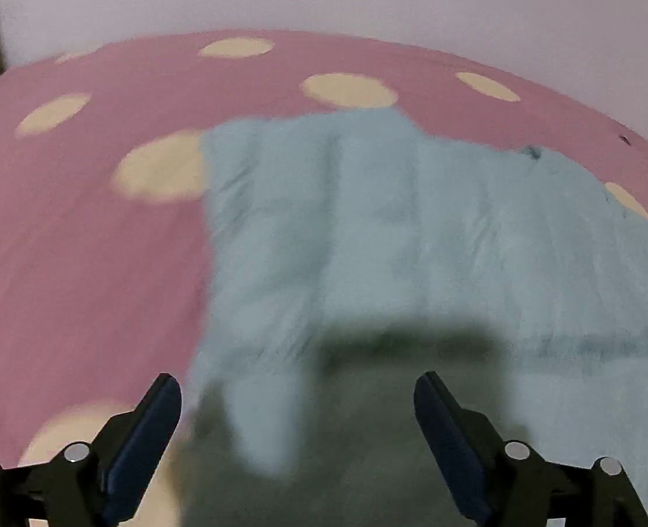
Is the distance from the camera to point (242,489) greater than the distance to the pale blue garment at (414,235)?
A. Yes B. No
B. No
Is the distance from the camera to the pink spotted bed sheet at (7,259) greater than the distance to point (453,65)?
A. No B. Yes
A. No
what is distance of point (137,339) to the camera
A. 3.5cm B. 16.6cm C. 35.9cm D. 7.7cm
B. 16.6cm
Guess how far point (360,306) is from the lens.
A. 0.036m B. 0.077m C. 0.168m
C. 0.168m
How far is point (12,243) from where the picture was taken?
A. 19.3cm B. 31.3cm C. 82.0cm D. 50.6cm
A. 19.3cm
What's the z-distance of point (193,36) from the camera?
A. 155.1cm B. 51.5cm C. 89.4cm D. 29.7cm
B. 51.5cm
